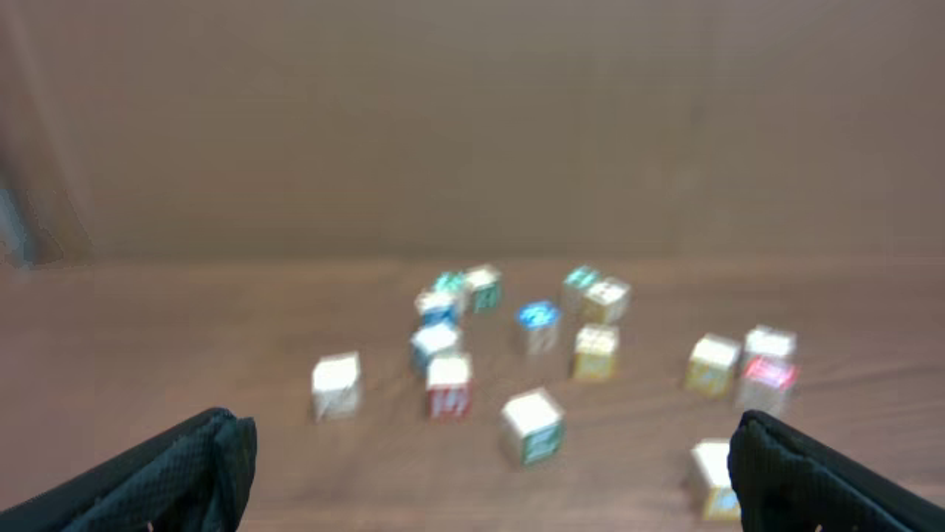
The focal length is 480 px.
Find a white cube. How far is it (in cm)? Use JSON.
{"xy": [335, 374], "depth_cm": 36.8}
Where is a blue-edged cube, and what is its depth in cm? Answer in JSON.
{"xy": [539, 315], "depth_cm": 44.3}
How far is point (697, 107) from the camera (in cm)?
57.4
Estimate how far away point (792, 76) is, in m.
0.564
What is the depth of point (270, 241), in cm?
64.7
